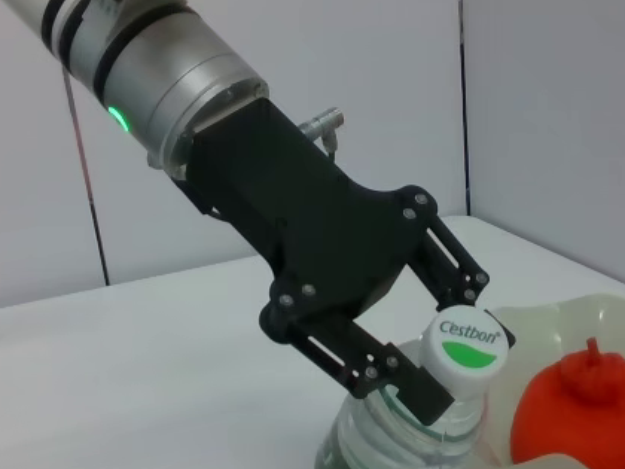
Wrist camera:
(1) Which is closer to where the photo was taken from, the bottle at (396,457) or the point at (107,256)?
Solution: bottle at (396,457)
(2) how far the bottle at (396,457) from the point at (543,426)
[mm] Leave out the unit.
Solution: 127
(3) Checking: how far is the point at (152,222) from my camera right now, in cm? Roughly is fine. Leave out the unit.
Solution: 90
